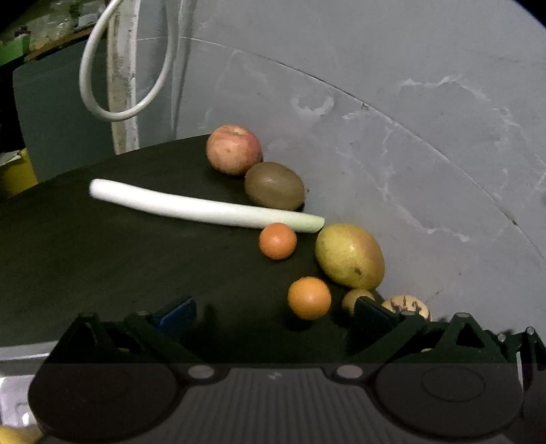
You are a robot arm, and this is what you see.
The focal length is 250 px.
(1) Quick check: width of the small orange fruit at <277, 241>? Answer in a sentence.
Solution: The small orange fruit at <277, 241> is approximately 3.3 centimetres in width.
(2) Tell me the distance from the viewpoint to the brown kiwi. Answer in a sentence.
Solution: The range from the camera to the brown kiwi is 24.9 centimetres.
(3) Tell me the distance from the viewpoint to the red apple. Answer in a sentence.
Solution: Looking through the camera, the red apple is about 27.3 centimetres away.
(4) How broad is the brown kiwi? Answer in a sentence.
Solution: The physical width of the brown kiwi comes out to 6.2 centimetres.
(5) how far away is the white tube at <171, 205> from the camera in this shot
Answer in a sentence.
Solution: Along the camera's viewing axis, the white tube at <171, 205> is 22.5 centimetres out.
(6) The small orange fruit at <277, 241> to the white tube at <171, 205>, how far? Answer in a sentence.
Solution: Measured point to point, the small orange fruit at <277, 241> and the white tube at <171, 205> are 10.6 centimetres apart.
